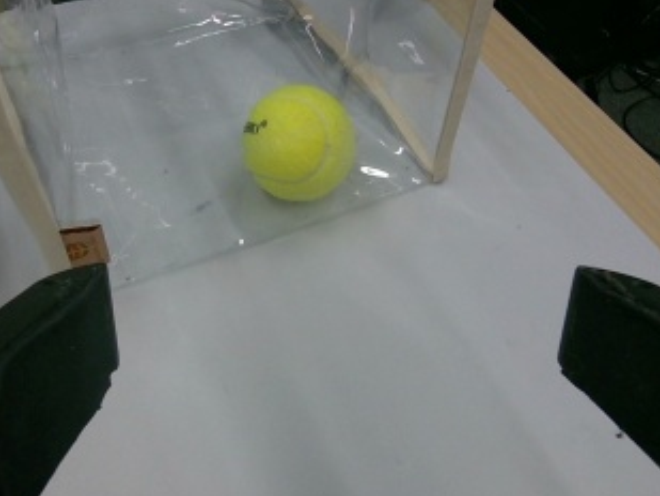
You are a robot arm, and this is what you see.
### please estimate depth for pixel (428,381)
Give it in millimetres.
About 250mm.

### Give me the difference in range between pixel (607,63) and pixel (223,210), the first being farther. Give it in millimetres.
About 1258mm.

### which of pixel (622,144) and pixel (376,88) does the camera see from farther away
Pixel (622,144).

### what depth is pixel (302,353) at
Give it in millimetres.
About 246mm.

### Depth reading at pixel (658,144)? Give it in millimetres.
About 1428mm.

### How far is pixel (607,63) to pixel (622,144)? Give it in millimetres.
About 1388mm.

